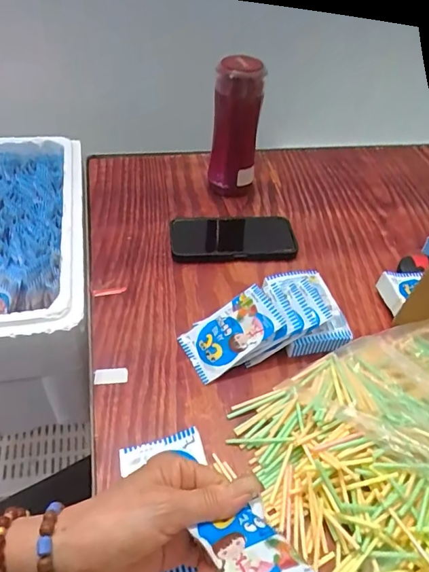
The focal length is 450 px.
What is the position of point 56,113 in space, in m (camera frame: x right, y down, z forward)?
(-0.219, -0.237, 0.620)

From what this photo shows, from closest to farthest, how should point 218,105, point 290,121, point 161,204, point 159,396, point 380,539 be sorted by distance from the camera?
point 380,539
point 159,396
point 218,105
point 161,204
point 290,121

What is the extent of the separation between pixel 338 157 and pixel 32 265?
0.53m

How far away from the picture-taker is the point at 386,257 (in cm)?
62.5

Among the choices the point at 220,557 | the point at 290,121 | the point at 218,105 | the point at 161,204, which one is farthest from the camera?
the point at 290,121

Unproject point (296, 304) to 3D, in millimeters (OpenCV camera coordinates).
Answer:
(88, 19, 479)

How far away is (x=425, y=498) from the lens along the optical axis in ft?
1.16

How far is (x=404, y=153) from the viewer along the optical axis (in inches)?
32.86

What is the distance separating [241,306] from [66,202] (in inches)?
12.57

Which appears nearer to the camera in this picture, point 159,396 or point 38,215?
point 159,396

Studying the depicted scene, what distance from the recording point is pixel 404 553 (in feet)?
1.11

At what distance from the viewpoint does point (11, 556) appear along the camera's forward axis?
0.853ft

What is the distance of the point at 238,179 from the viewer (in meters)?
0.67

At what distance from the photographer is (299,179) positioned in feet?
2.44

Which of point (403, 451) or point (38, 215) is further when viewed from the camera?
point (38, 215)

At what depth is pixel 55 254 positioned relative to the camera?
558 mm

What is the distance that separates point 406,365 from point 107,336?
0.31 m

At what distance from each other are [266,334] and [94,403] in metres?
0.18

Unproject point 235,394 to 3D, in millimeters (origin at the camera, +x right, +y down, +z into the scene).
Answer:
(21, 107, 446)

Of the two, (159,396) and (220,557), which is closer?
(220,557)

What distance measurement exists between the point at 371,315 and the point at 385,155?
16.23 inches

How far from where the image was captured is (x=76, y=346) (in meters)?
0.51
